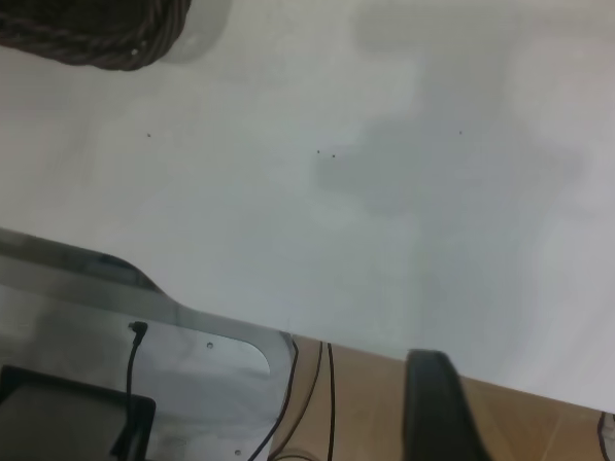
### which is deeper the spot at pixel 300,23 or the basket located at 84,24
spot at pixel 300,23

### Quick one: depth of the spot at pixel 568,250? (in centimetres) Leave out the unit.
40.4

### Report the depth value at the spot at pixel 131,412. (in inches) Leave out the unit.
30.2

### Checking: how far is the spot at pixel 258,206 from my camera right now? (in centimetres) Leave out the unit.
40.4

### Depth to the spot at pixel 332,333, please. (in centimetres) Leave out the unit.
42.6

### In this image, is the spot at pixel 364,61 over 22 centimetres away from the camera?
Yes.

